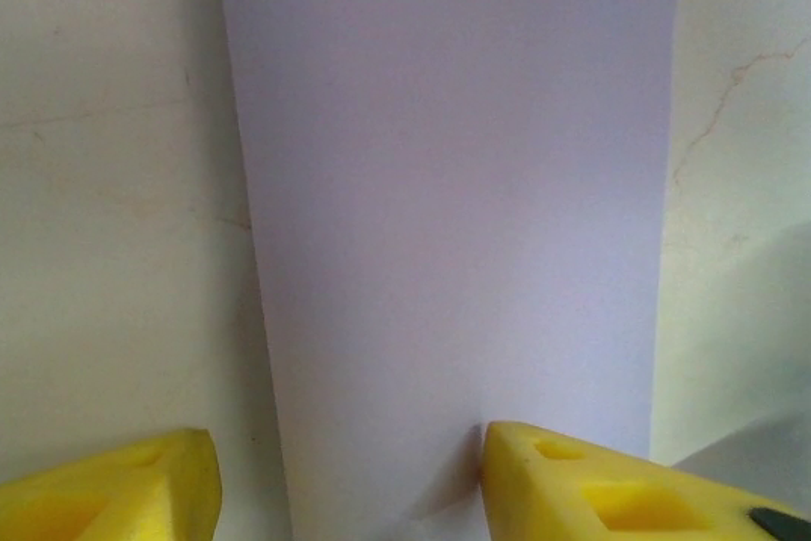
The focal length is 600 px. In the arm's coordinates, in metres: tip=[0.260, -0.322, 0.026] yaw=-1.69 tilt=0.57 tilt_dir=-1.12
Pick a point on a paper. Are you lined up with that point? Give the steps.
Paper: pixel (452, 37)
Spot straight below the gripper: (340, 449)
Offset right in the image ≈ 0.022 m
Offset up in the image ≈ 0.065 m
Image right, in the arm's axes = (cos(yaw), sin(yaw)) = (cos(-1.69), sin(-1.69)) = (-0.119, -0.993)
Image up, in the arm's axes = (-sin(yaw), cos(yaw)) = (0.993, -0.119)
Move = offset right * image right + offset up * image up = 0.022 * (-0.119, -0.993) + 0.065 * (0.993, -0.119) = (0.062, -0.030) m
Target = tip + move = (0.260, -0.322) + (0.062, -0.030) = (0.322, -0.352) m
Distance to move = sqrt(0.062^2 + (-0.030)^2) = 0.069 m
Lined up (within 0.02 m)? 0.069 >= 0.02, so no
